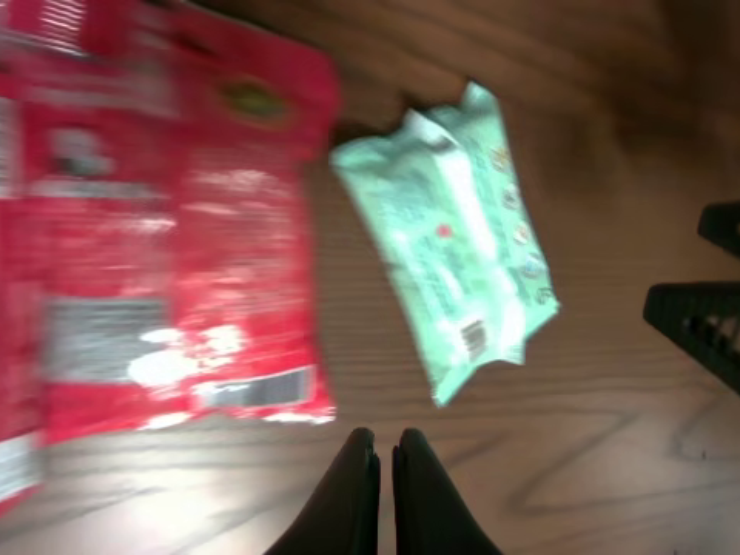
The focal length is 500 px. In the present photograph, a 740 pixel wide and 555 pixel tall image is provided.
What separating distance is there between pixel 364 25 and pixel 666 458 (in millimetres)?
345

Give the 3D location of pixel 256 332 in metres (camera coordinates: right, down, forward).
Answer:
(-0.041, 0.020, 0.185)

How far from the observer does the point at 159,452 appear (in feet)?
0.697

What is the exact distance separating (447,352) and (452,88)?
4.92 inches

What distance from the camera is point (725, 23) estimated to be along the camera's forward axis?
0.983 feet

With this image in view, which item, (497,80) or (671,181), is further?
(671,181)

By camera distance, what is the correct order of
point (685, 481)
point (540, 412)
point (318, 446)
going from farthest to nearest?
point (685, 481) → point (540, 412) → point (318, 446)

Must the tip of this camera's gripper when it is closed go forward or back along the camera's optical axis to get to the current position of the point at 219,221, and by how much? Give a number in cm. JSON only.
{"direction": "forward", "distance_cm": 7.6}

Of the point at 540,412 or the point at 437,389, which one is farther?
the point at 540,412

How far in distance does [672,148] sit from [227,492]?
12.35 inches

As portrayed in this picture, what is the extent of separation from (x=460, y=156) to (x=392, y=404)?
12.5cm

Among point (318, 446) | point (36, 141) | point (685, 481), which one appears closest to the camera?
point (36, 141)

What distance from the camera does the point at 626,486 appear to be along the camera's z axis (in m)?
0.335

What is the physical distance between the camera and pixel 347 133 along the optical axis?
22.0 cm

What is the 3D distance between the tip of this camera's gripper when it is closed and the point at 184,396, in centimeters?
11.1

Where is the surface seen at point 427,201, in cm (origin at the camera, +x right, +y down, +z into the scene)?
(2.5, -3.2, 21.3)

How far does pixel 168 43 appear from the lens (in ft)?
0.567

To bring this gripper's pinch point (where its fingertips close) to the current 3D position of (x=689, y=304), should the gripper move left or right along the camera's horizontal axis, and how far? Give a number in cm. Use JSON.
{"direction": "right", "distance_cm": 10.9}

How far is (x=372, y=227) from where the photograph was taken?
0.704 feet

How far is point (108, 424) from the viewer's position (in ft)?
0.607

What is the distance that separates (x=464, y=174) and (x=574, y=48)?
110 mm

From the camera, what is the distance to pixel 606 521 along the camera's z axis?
1.094 ft

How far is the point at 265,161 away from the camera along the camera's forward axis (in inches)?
6.82

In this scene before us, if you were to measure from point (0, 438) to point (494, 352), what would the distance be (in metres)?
0.203

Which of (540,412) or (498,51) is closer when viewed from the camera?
(498,51)

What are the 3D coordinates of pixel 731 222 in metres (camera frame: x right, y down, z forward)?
(0.167, -0.025, 0.225)

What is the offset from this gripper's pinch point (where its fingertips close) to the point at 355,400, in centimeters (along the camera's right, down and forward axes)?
(-0.8, 2.6, 14.9)
